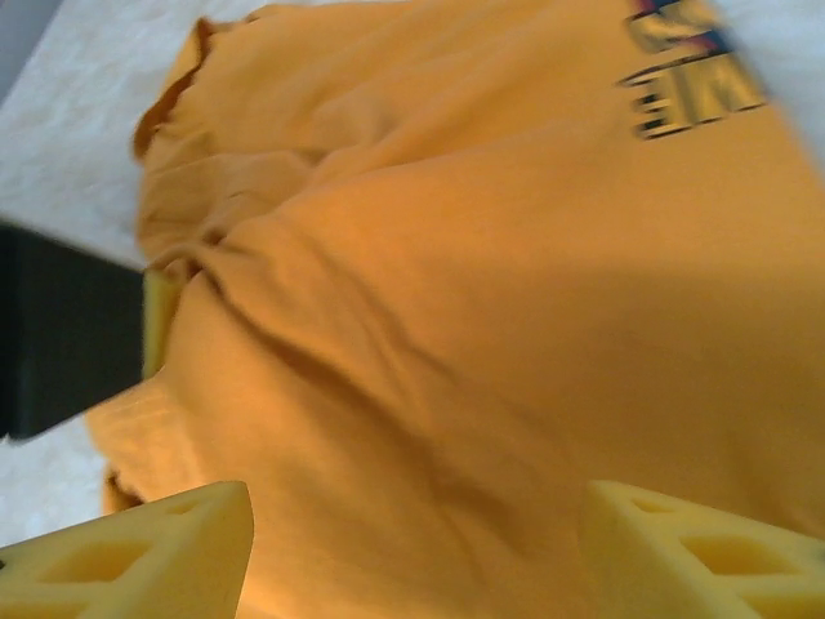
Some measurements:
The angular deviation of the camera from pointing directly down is 31 degrees.
